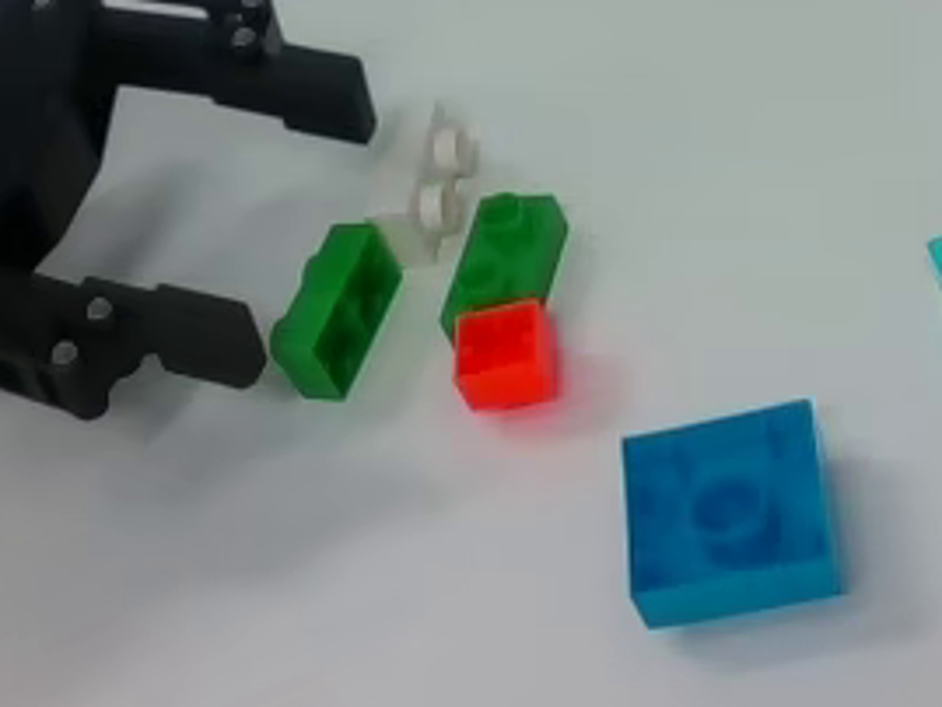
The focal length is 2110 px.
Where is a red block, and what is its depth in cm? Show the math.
Position in the image: (506, 348)
Edge pixels: (501, 307), (510, 408)
Apparent span = √((510 - 501)² + (408 - 307)²) = 101 px
Real span ≈ 1.8 cm
Distance from the camera = focal length × real span / apparent span = 2110 × 1.8 / 101 = 37.6 cm
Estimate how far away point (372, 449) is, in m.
0.390
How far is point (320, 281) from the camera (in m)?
0.406
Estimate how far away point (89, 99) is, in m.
0.402
